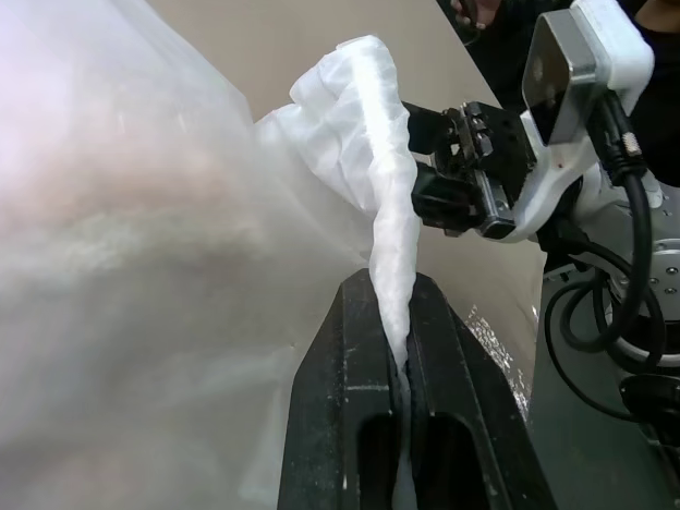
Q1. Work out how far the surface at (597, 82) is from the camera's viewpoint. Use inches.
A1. Approximately 5.4 in.

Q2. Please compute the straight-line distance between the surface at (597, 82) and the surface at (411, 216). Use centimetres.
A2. That's roughly 10.1 cm.

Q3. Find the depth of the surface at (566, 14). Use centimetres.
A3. I'd estimate 14.9 cm.

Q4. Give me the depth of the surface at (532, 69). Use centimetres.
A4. I'd estimate 16.7 cm.

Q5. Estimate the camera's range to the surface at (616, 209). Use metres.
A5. About 0.215 m.

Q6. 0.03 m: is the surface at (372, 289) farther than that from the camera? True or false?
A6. true

